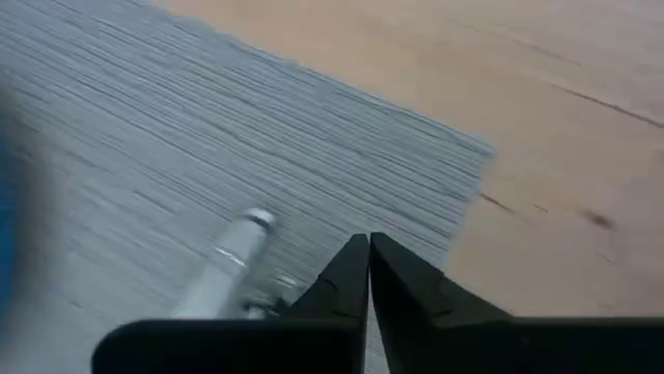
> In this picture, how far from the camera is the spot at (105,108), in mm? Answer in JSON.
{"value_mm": 172}
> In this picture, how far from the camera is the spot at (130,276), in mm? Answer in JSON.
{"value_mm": 173}
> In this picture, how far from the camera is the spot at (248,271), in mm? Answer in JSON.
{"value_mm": 160}
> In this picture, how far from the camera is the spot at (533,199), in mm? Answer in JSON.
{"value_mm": 132}
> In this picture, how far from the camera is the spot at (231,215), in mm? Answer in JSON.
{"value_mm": 160}
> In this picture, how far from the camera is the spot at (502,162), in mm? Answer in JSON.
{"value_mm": 134}
